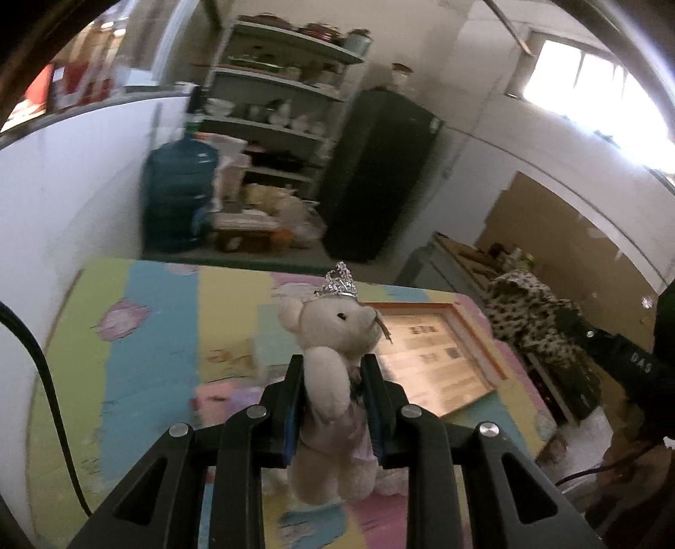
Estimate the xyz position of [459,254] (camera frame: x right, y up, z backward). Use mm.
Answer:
(660, 220, -1256)

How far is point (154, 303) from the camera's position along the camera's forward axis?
31.2cm

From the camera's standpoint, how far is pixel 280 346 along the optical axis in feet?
0.89

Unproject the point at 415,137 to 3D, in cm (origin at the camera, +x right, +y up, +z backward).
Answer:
(59.9, 118.1, -160.8)

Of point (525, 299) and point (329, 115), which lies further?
point (329, 115)

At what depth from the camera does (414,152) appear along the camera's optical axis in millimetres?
1703

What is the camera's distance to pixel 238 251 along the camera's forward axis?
3.133 feet

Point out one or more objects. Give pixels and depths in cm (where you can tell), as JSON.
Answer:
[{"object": "cream teddy bear", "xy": [333, 351], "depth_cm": 10.9}, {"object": "scrunchie", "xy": [523, 313], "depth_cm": 17.0}, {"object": "pastel mat", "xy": [139, 338], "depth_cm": 26.4}, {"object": "white wall", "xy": [63, 190]}]

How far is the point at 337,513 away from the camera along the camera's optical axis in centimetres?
20.1

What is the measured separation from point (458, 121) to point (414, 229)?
107.6cm

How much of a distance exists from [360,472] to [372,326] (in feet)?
0.23

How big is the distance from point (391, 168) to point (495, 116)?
985mm

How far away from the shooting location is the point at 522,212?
4.182 feet

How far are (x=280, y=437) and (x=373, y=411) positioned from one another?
0.03 meters

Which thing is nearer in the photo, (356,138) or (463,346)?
(463,346)

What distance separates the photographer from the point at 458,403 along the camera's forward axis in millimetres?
378

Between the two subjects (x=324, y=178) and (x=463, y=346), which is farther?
(x=324, y=178)

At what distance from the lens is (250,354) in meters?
0.32
